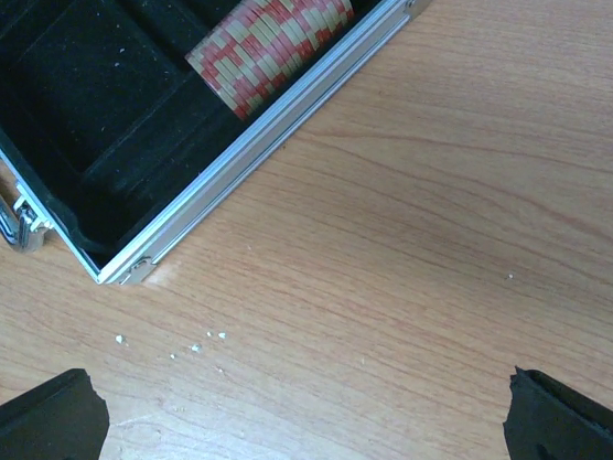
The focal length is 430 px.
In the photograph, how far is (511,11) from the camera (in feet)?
0.678

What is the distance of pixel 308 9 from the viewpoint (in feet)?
0.578

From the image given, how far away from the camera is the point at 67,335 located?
8.82 inches

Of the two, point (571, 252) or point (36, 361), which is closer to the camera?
point (571, 252)

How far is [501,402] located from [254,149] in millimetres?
154

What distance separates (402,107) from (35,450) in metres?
0.193

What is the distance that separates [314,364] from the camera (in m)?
0.201

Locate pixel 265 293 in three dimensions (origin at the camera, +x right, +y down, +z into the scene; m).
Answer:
(-0.020, 0.031, 0.209)

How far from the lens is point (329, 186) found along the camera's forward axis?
0.690 ft

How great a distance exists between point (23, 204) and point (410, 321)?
0.198 metres

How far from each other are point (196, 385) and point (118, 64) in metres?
0.173

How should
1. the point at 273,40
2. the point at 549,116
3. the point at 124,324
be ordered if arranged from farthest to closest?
the point at 124,324 > the point at 549,116 > the point at 273,40

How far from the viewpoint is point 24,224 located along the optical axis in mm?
217

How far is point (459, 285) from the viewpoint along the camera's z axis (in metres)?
0.194

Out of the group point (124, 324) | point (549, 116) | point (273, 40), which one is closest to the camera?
point (273, 40)

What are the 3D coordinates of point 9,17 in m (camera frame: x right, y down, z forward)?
(-0.164, -0.117, 0.235)

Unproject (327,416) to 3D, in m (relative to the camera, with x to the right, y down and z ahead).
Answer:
(0.010, 0.086, 0.196)

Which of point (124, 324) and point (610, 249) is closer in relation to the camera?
point (610, 249)

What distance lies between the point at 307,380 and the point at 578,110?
17.4 centimetres

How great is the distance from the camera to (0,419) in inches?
2.46

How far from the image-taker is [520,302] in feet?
0.620

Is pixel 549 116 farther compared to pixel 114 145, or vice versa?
pixel 114 145

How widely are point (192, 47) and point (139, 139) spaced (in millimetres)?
55
